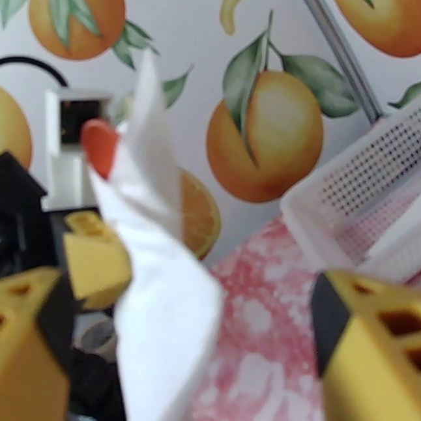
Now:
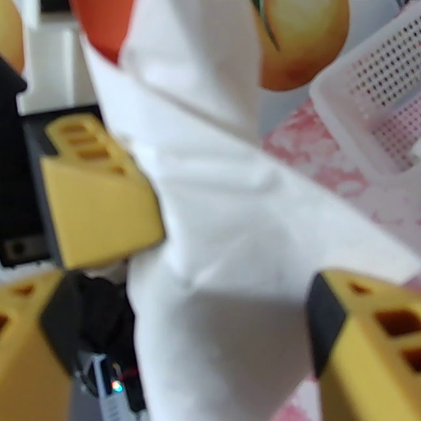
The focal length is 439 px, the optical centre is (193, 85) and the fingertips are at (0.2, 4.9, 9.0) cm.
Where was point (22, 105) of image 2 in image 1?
[45, 204]
